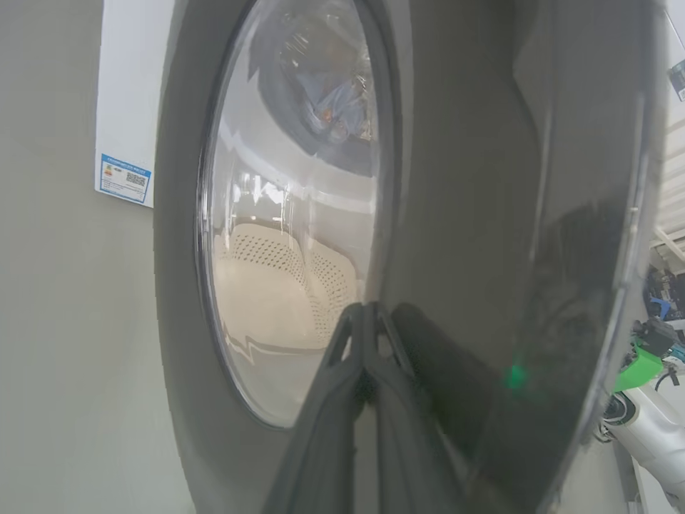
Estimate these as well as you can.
Prompt: Estimate the camera's range to point (74, 437). In cm, please. Round it. Digits only.
Response: 50

Prompt: Find the distance between the blue label sticker at (124, 180) and the camera. In cm, please. Round it. Digits only.
Response: 57

Prompt: What is the depth value of point (27, 255)? In cm, please. Round it. Digits only.
Response: 54

Prompt: How far are point (27, 255) and the blue label sticker at (124, 180) from each other? In cm, please. Round it. Digits only.
Response: 18

